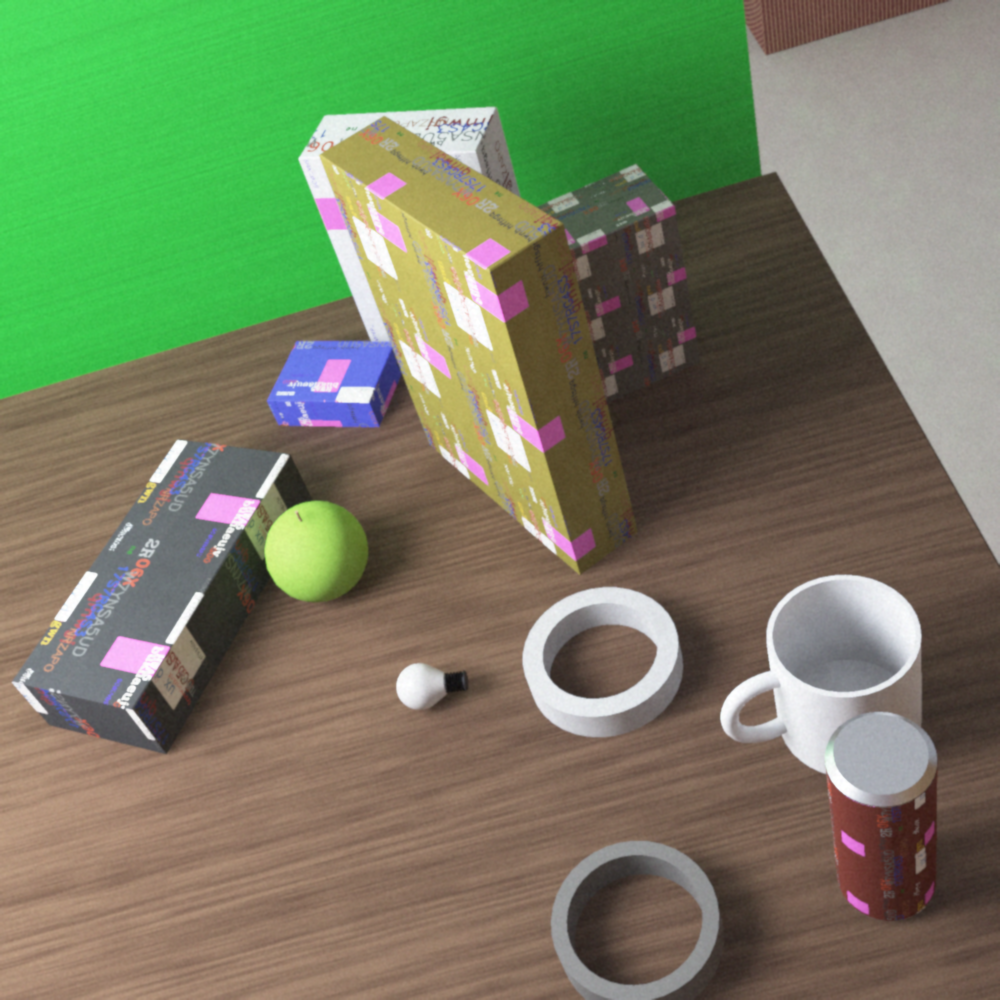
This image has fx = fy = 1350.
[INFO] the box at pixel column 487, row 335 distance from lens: 0.818 m
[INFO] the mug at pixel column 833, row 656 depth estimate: 0.848 m
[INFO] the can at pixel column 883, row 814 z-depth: 0.649 m
